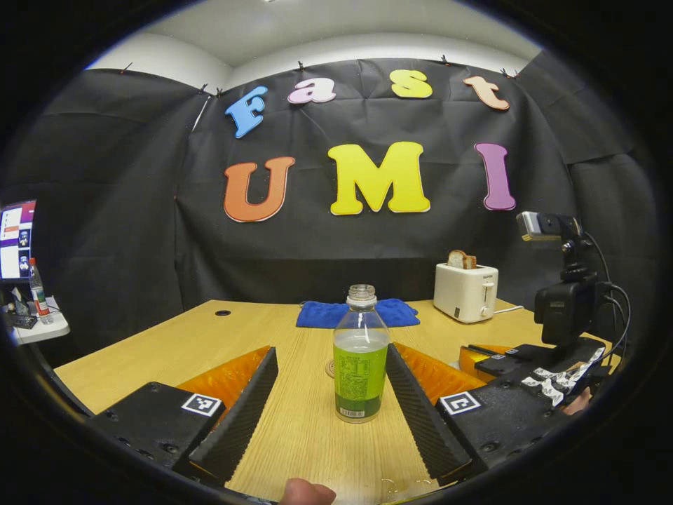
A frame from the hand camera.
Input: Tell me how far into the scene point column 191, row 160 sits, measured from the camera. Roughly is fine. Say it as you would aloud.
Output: Seventy-six centimetres
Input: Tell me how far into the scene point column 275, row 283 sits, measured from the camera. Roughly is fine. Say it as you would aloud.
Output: Seventy-two centimetres
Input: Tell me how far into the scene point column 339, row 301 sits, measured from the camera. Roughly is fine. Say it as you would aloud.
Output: Seventy-two centimetres
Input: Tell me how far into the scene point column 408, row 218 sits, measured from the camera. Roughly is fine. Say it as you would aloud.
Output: Sixty-seven centimetres
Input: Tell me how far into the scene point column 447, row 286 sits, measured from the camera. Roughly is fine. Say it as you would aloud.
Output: Fifty-five centimetres
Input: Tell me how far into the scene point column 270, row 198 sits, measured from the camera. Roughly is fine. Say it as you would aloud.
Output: Seventy-three centimetres
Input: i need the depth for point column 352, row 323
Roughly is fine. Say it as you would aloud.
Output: Nineteen centimetres
